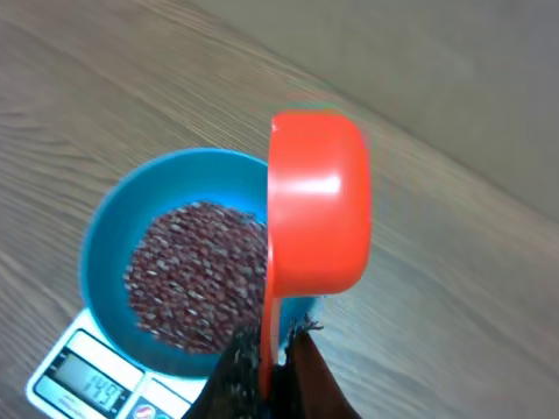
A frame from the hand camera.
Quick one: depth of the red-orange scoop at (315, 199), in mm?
76mm.

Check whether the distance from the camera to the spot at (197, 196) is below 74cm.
Yes.

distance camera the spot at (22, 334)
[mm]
319mm.

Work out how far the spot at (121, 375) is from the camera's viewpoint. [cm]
29.8cm.

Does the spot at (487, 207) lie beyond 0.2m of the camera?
Yes.

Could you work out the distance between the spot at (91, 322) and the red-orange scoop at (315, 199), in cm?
29.9cm.

